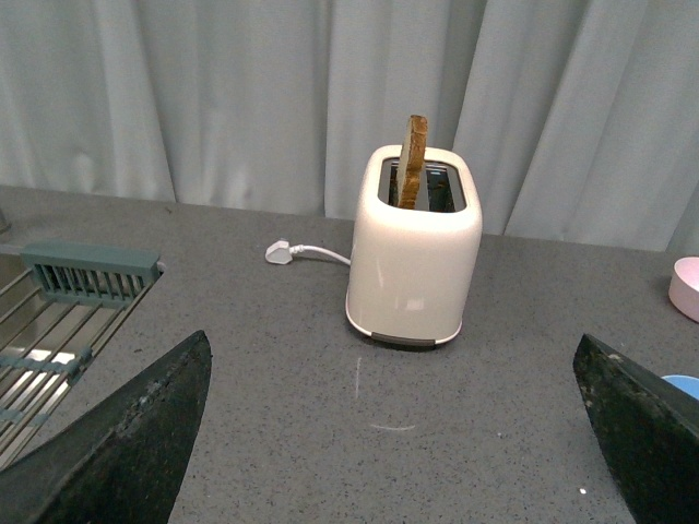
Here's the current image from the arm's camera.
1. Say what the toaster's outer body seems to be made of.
The toaster's outer body seems to be made of glossy, cream-coloured plastic.
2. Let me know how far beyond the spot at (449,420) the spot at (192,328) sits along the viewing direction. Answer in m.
0.088 meters
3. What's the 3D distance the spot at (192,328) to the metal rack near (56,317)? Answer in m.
0.231 meters
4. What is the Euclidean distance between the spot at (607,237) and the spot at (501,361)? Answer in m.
0.378 meters
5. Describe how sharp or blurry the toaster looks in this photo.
The toaster looks sharp and is in clear focus.
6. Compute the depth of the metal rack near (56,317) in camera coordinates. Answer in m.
0.586 meters
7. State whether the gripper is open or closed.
The gripper is open, with its two dark fingers spread wide apart.
